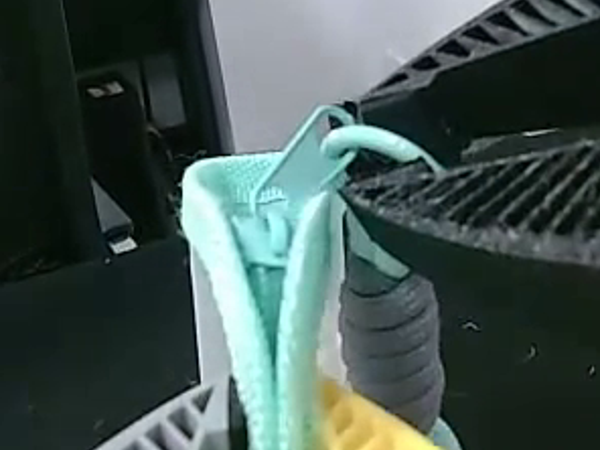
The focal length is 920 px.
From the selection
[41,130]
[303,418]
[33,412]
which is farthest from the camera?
[41,130]

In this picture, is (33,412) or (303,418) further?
(33,412)

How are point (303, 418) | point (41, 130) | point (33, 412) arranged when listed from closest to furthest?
point (303, 418)
point (33, 412)
point (41, 130)

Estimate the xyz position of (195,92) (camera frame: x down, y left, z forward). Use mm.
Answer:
(-260, 205, 1809)

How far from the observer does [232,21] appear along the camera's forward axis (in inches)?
75.97

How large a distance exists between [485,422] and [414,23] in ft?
3.971

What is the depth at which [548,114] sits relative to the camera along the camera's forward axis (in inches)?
6.46

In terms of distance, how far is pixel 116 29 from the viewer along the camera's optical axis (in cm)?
172.5

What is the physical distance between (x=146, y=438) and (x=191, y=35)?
170.1 centimetres

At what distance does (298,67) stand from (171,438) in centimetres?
181.5

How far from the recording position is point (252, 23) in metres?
1.911

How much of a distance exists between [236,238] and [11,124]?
597 mm

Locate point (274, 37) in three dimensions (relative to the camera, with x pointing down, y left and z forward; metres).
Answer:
(-0.384, 0.052, 1.897)

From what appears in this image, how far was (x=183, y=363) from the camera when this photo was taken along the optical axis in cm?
50.4

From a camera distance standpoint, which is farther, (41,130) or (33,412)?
(41,130)

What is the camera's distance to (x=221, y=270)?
146mm

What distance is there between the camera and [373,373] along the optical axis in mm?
178

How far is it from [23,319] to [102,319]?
0.051 meters

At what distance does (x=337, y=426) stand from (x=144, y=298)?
1.492 feet

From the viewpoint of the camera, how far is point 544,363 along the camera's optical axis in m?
0.465

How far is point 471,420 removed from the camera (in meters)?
0.435

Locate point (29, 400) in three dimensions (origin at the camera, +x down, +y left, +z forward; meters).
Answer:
(0.094, 0.145, 0.492)
